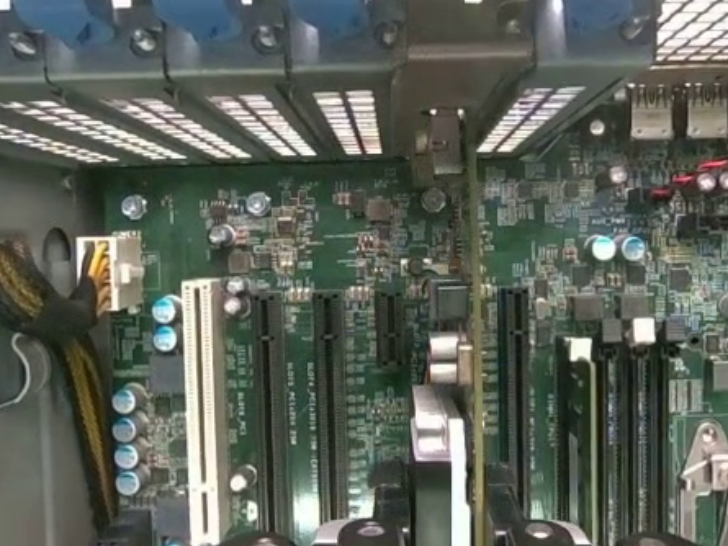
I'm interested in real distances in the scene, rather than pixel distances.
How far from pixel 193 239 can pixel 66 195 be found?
41 mm

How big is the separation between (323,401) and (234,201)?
7.3cm

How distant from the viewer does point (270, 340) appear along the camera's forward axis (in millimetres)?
216

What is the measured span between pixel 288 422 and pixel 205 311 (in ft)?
0.15

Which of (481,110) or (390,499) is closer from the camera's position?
(390,499)

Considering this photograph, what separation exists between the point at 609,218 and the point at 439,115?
95mm

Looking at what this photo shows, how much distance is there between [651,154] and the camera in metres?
0.21

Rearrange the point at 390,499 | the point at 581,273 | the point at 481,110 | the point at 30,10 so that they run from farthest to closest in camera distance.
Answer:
the point at 581,273 > the point at 481,110 > the point at 390,499 > the point at 30,10

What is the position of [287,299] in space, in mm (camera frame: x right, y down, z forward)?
(-26, 9, 219)

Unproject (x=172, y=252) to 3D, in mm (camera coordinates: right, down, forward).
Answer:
(-64, -7, 221)

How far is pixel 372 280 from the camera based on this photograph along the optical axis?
0.713ft

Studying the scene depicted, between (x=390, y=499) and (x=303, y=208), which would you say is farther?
(x=303, y=208)

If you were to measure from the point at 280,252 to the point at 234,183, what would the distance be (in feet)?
0.09

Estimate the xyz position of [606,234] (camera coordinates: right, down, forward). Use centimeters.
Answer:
(8.2, -1.3, 21.2)

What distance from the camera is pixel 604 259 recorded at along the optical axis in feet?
0.67

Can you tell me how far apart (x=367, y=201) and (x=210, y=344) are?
69 millimetres

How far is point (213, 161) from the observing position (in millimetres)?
212

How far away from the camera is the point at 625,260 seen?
211 mm

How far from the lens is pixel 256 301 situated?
0.21 metres

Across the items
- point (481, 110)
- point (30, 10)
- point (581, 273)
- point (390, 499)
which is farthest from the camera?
point (581, 273)

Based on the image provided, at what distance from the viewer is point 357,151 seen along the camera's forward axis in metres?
0.20

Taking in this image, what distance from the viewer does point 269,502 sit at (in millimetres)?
219

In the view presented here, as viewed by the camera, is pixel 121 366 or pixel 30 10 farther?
pixel 121 366
